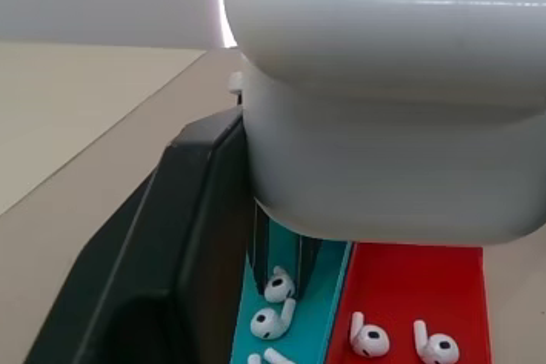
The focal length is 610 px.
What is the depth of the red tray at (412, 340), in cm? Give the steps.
Physical span ≈ 7.3 cm
Opposite edges: (331, 340), (488, 340)
Apparent span = 488 − 331 = 157 px
Depth = focal length × physical span ÷ apparent span = 610 × 7.3 ÷ 157 = 28.4 cm
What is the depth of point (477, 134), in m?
0.085
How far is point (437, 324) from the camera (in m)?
0.299
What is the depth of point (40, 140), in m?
0.501
